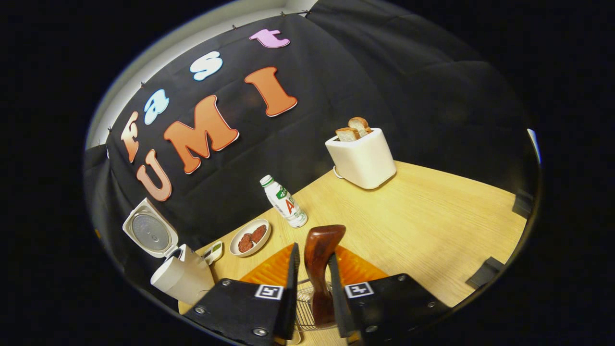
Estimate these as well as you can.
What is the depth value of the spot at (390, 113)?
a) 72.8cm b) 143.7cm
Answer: a
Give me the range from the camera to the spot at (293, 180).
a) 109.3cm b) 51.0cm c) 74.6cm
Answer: c
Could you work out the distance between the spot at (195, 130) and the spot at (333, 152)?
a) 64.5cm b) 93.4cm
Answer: a
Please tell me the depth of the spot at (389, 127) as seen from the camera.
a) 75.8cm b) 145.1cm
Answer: a
